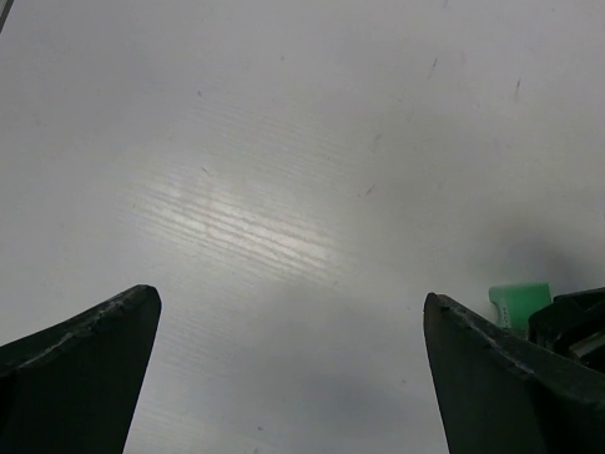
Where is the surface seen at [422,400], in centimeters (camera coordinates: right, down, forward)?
(8.3, 12.1, 33.4)

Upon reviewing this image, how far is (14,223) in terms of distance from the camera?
339mm

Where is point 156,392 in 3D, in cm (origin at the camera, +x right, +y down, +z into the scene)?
(-9.9, 11.3, 33.0)

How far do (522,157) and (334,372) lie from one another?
205mm

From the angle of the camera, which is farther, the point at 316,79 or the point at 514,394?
the point at 316,79

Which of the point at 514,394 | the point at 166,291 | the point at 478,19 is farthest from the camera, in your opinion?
the point at 478,19

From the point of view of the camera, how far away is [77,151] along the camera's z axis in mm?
346

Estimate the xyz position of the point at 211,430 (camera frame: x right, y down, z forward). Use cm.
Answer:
(-6.2, 13.9, 32.8)

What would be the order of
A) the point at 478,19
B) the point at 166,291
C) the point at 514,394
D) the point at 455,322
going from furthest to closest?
the point at 478,19 → the point at 166,291 → the point at 455,322 → the point at 514,394

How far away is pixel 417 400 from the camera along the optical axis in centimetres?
33.4

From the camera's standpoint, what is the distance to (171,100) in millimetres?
352

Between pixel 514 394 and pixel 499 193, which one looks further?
pixel 499 193

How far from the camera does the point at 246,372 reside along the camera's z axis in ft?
1.092

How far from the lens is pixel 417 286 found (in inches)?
13.49

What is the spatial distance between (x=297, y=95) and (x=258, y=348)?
7.12 inches

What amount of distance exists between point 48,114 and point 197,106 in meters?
0.105

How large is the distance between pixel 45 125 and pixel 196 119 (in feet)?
0.348

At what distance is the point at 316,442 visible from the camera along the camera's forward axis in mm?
329

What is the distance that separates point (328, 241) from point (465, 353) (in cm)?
23.7

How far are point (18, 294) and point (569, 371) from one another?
1.144 feet

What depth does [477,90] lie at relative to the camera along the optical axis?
35.9cm

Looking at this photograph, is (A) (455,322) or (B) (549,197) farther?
(B) (549,197)

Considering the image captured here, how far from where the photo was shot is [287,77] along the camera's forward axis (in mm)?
356
